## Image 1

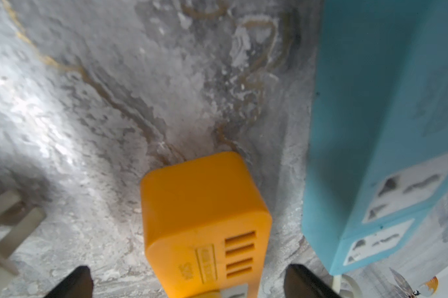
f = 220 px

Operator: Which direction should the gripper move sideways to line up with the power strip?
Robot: Right
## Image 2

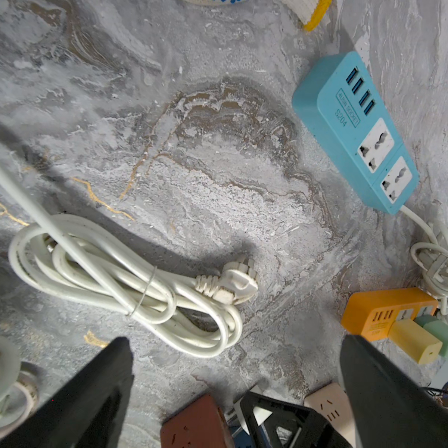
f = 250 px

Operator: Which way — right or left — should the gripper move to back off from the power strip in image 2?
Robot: Left
